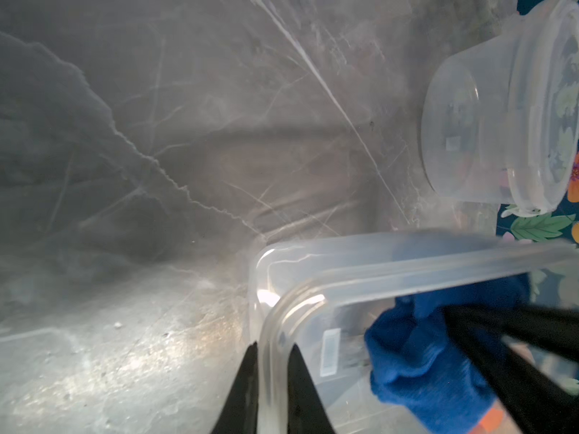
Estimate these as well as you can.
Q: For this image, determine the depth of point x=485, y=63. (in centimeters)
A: 21.1 centimeters
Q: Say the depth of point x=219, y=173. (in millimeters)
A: 134 millimeters
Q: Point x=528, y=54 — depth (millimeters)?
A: 184 millimeters
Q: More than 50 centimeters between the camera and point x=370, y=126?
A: No
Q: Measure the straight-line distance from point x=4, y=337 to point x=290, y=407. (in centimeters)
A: 11.5 centimeters
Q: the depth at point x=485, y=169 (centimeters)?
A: 21.7 centimeters
